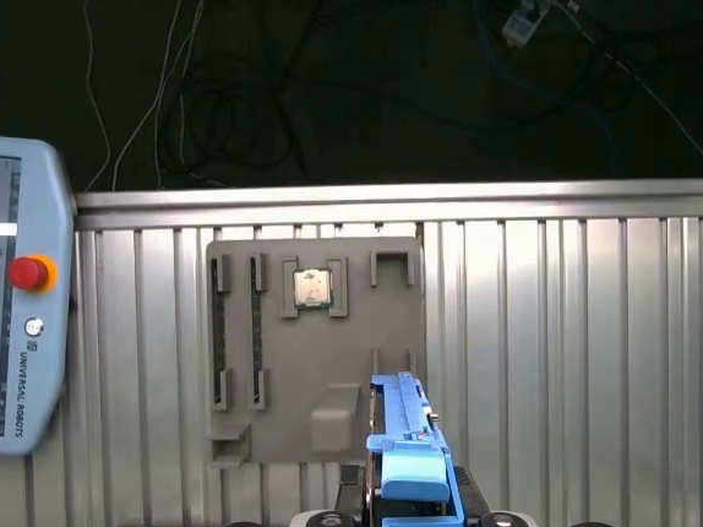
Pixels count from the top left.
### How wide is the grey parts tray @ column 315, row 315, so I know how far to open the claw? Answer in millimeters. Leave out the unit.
200

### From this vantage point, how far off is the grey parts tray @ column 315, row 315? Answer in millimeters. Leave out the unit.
464

